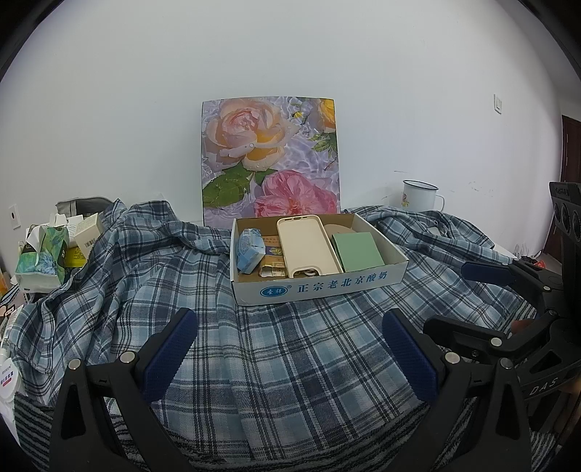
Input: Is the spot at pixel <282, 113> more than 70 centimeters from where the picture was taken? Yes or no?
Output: no
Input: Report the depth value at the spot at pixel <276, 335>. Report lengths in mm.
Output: 220 millimeters
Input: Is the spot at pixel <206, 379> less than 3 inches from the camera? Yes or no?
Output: no
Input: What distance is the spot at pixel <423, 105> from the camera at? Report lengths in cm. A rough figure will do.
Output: 51 centimeters
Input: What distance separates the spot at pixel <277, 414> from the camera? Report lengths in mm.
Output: 143 millimeters
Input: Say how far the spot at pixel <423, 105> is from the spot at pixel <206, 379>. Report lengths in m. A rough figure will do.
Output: 0.83 meters
